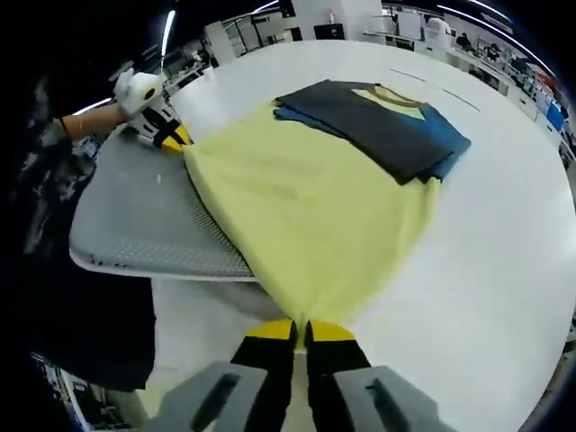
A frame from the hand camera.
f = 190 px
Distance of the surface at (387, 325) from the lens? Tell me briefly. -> Around 12.8cm.
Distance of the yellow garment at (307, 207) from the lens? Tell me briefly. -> Around 17.4cm.
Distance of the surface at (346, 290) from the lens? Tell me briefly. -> Around 13.2cm.
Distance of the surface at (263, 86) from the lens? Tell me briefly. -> Around 41.1cm.
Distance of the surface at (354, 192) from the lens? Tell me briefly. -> Around 17.7cm.
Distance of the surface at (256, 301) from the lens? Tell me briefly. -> Around 16.7cm.
